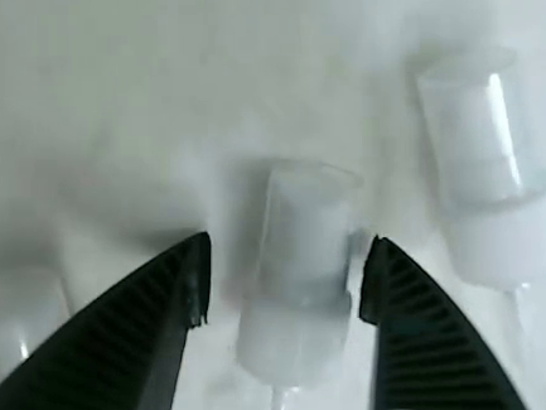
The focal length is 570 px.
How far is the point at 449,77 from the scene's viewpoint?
12.5 cm

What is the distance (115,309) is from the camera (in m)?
0.109

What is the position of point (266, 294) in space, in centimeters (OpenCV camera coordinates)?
(-0.2, 2.1, 13.6)

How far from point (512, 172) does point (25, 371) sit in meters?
0.108

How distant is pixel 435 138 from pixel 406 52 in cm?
2.1

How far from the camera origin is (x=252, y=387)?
16.1 centimetres

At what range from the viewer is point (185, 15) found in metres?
0.119

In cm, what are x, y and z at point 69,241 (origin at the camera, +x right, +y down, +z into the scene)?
(-4.9, 0.9, 13.6)

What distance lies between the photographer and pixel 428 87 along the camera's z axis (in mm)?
127

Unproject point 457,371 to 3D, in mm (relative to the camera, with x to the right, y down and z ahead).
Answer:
(30, 27, 95)

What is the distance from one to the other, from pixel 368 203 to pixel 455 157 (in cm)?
2.3

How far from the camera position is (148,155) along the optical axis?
131 millimetres

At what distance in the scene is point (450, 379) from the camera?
0.308ft

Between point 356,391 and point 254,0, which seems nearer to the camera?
point 254,0

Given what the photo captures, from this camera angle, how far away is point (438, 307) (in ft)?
0.367

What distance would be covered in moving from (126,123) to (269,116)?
3.2 centimetres

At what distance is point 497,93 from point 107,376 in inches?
3.78

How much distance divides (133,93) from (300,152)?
0.134 ft

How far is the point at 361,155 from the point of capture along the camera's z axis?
0.449ft
